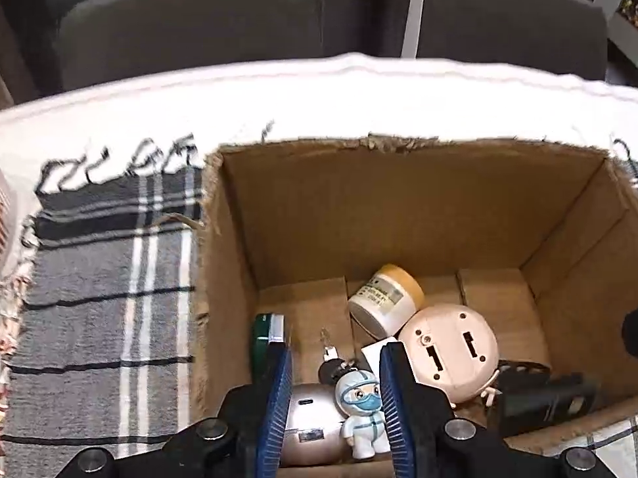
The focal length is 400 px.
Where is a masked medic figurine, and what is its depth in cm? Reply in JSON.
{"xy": [361, 408], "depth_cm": 21.1}
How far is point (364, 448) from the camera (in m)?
0.205
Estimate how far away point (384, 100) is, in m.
0.442
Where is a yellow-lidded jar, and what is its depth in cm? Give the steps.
Pixel: (384, 299)
Edges: (362, 326), (412, 276)
Apparent span = √((412 - 362)² + (326 - 276)²) = 71 px
True span ≈ 4.7 cm
Distance = focal length × true span / apparent span = 400 × 4.7 / 71 = 26.5 cm
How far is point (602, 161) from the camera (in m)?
0.203
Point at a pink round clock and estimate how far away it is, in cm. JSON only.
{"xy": [449, 348], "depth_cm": 24.9}
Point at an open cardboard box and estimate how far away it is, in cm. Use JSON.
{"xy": [406, 207], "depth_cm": 23.2}
